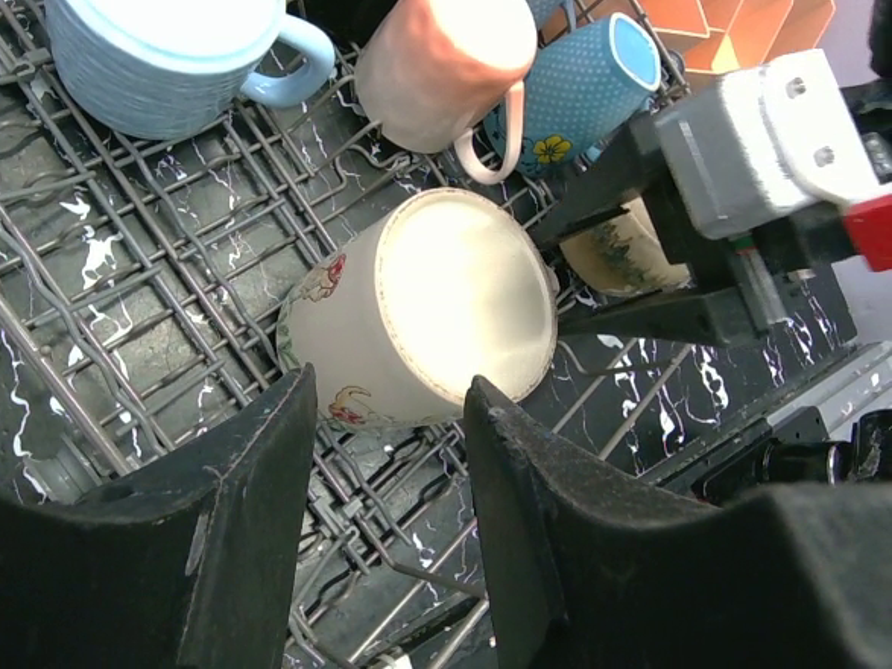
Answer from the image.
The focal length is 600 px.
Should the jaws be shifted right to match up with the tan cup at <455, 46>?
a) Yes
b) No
a
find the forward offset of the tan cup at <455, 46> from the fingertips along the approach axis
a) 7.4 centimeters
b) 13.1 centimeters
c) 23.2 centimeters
c
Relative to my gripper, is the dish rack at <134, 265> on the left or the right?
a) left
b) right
a
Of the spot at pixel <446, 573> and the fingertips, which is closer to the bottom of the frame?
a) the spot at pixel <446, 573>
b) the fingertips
a
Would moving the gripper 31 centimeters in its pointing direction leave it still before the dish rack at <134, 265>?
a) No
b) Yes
a
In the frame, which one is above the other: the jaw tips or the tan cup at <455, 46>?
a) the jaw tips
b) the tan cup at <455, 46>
b
